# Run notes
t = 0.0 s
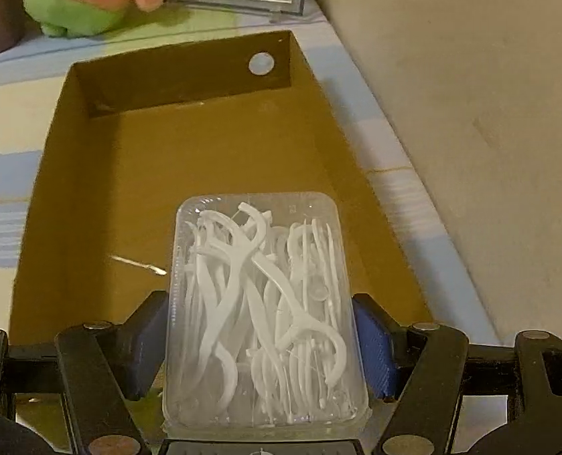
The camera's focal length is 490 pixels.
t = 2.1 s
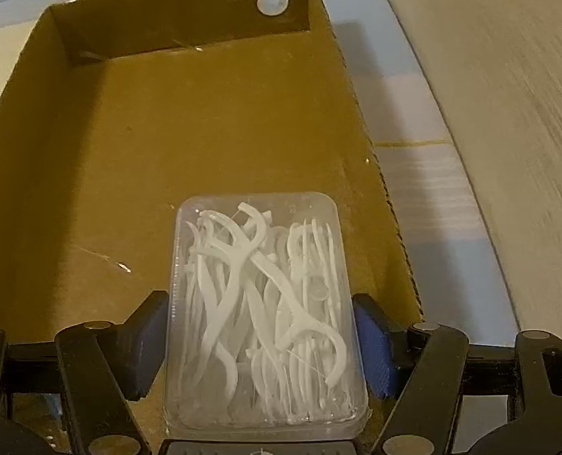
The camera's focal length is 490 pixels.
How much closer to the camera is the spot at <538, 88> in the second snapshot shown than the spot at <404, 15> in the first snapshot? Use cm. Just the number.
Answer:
18.6
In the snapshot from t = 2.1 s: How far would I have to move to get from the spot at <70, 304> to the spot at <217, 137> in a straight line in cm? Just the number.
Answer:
14.7
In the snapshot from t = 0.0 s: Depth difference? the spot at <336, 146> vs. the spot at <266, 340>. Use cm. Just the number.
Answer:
23.6
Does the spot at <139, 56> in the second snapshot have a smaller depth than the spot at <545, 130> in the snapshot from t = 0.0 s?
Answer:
No.
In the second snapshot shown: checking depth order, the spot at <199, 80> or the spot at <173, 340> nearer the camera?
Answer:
spot at <173, 340>
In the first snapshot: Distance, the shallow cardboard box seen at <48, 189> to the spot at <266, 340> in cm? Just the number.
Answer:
26.7
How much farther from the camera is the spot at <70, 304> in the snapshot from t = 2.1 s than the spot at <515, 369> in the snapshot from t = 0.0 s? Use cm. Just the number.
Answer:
18.3
